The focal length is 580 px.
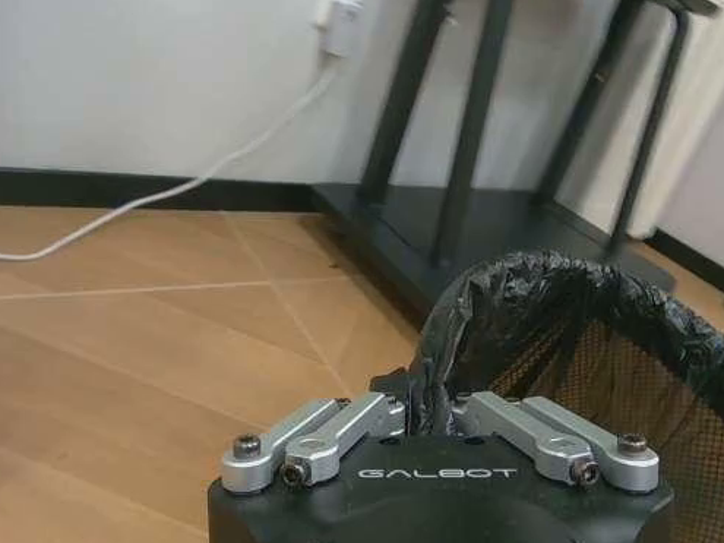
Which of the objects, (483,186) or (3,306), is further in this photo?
(483,186)

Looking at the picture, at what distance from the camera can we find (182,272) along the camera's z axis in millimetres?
863

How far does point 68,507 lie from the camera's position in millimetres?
512

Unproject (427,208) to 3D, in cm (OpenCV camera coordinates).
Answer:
(13.0, -12.4, 113.4)

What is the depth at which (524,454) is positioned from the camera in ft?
0.49

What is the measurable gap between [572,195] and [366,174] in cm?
63.7

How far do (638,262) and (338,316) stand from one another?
71.8cm

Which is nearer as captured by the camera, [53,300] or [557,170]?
[53,300]

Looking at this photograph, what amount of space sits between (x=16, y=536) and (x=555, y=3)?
1.26m

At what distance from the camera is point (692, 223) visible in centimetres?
155.8

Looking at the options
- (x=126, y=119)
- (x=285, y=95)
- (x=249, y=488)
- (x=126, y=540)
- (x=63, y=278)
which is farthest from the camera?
(x=285, y=95)

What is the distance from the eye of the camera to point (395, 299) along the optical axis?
0.98 meters

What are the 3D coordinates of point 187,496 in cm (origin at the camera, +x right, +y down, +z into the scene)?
(-16.3, 21.1, 55.4)

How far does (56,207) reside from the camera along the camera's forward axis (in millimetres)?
903

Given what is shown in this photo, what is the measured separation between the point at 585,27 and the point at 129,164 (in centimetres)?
101.8

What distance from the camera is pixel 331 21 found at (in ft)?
3.10

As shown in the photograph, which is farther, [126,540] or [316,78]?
[316,78]

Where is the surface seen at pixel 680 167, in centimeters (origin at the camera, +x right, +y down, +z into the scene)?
(86.6, -28.2, 151.7)

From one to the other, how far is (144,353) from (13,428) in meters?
0.16

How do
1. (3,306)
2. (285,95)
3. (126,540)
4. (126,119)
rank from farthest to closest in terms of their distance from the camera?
(285,95) → (126,119) → (3,306) → (126,540)

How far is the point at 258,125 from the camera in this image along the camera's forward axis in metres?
1.01

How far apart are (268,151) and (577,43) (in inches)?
30.10

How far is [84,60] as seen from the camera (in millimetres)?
822
